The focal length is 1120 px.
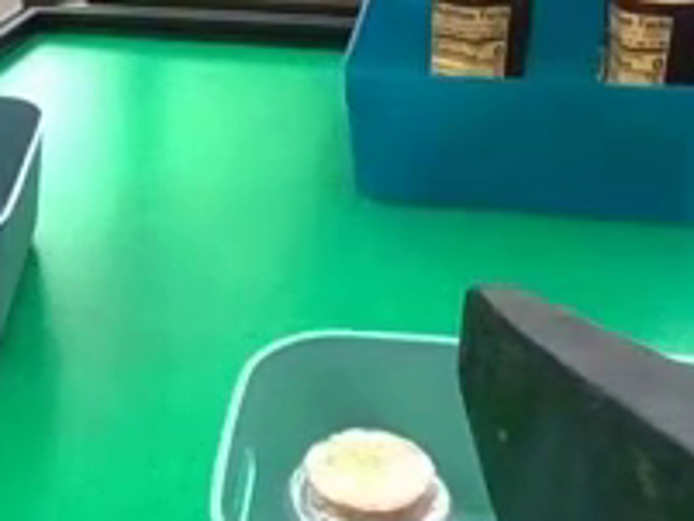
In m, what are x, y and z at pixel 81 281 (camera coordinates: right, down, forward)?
(-0.113, 0.009, 0.468)

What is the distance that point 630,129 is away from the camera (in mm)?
514

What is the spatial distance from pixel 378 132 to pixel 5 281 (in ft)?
0.646

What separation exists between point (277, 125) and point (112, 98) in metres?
0.112

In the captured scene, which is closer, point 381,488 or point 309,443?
point 381,488

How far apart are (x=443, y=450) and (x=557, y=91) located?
0.737 ft

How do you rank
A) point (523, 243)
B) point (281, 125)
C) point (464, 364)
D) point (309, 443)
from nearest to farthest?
1. point (464, 364)
2. point (309, 443)
3. point (523, 243)
4. point (281, 125)

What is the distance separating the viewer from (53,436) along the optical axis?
0.374 m

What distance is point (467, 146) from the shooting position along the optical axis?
1.729 feet

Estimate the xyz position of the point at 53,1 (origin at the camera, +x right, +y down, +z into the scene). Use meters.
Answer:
(-0.218, -0.192, 0.800)

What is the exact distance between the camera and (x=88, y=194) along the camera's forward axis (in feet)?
1.791

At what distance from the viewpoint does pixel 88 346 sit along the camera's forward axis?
425mm

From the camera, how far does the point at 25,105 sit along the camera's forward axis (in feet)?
1.596

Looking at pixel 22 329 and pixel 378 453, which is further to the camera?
pixel 22 329

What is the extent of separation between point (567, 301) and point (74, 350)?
0.195 meters

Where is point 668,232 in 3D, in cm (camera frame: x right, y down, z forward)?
(13.6, -1.4, 52.9)

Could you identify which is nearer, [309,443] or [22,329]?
[309,443]

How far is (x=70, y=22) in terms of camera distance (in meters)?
0.783

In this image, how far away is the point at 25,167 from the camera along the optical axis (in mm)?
431

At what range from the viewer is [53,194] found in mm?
545

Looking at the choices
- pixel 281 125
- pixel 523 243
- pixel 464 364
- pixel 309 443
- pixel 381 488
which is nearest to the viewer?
pixel 464 364

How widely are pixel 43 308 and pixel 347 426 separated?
0.169 m

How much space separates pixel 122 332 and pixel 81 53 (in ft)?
1.201
